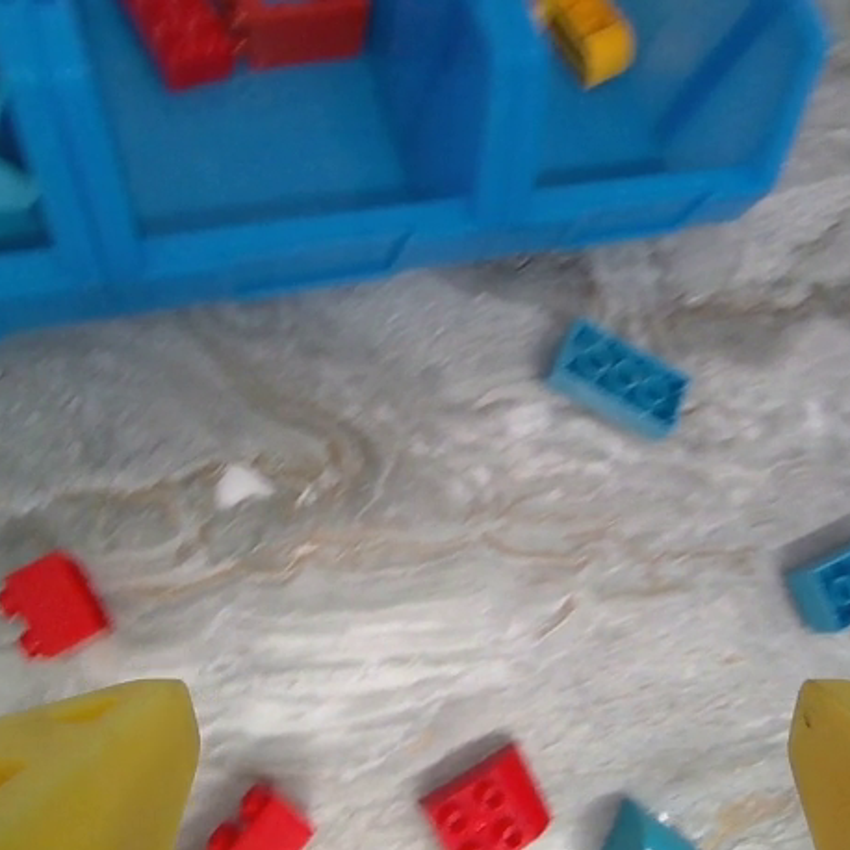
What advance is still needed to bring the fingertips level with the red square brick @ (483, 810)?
0.121 m
